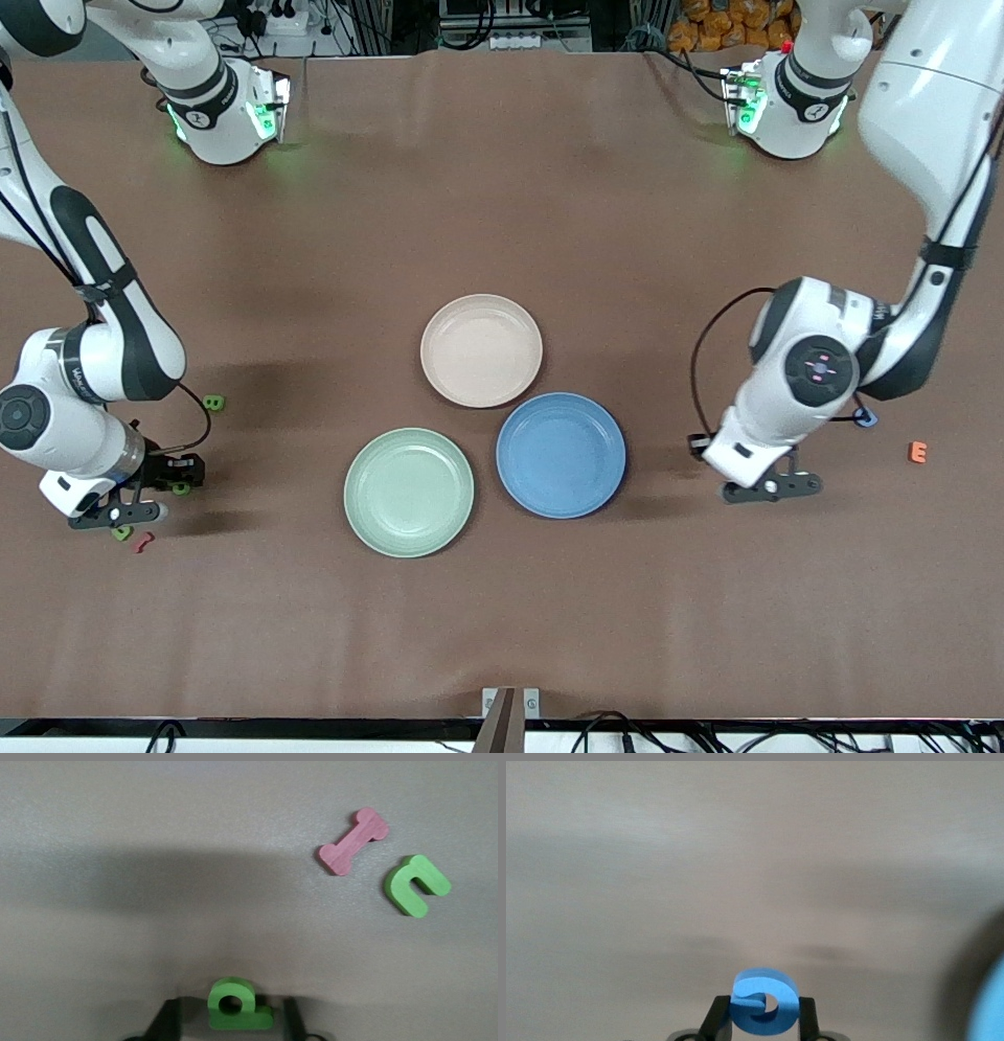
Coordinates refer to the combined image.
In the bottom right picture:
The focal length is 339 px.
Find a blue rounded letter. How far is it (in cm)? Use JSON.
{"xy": [763, 1003], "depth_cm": 14.7}
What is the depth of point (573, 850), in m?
0.218
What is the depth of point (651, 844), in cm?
21.7
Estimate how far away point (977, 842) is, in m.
0.214
